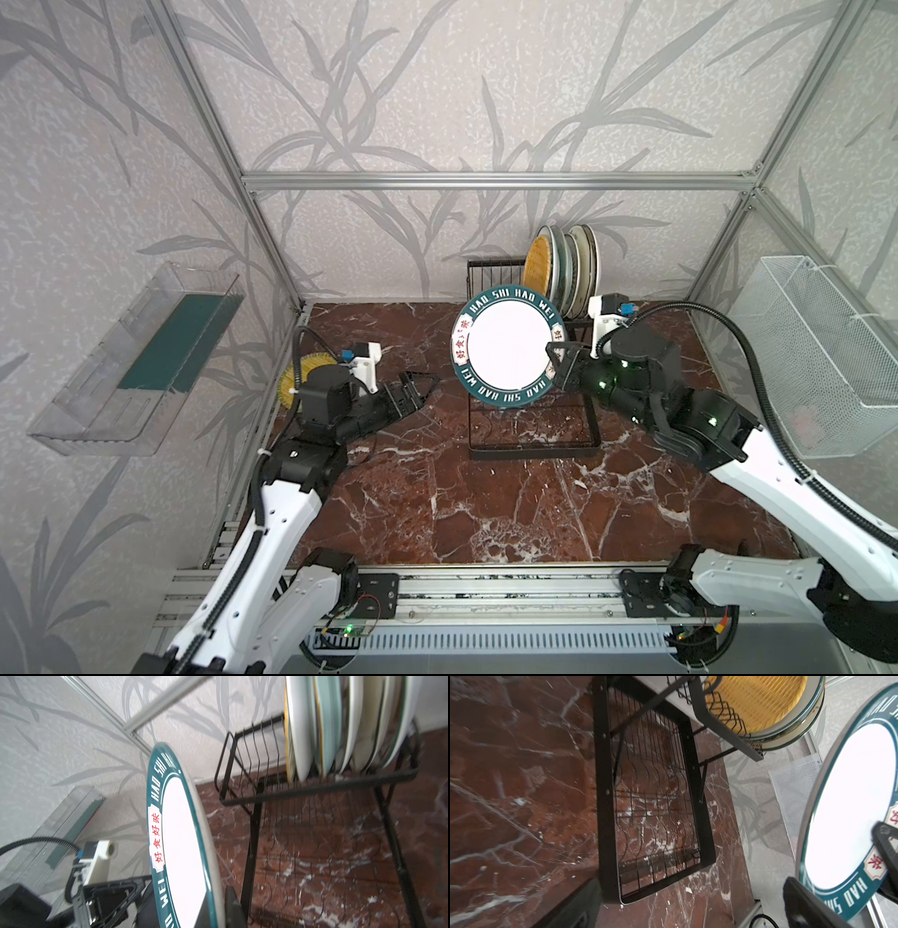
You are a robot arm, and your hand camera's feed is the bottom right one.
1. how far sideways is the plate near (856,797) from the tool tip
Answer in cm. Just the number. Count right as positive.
+16.1
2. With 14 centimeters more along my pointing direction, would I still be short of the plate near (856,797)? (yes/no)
no
